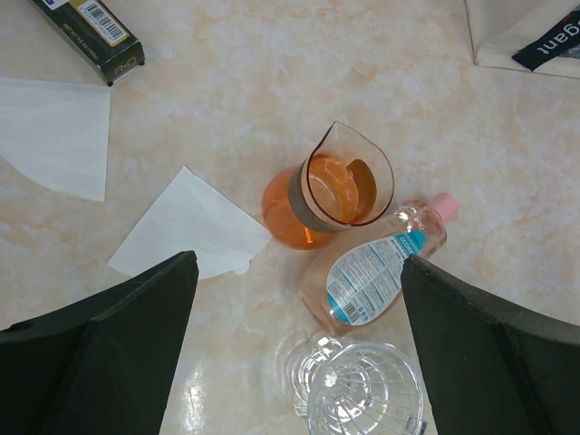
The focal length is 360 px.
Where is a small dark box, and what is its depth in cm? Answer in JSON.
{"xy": [87, 24], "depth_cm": 31.2}
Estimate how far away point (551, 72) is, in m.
0.523
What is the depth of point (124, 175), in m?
0.341
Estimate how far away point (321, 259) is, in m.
0.354
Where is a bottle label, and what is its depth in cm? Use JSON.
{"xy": [363, 280], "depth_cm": 33.8}
